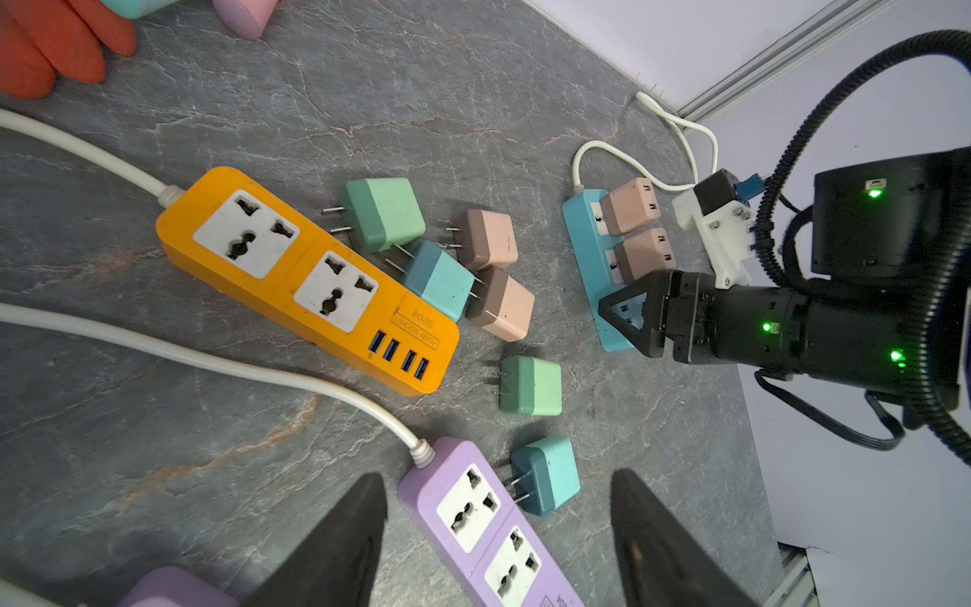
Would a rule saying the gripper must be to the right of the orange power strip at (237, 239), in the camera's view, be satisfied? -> yes
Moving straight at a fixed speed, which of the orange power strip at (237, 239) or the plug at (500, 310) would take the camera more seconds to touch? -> the plug
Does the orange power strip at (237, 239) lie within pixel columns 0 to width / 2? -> yes
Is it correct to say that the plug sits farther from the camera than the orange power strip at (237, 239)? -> yes
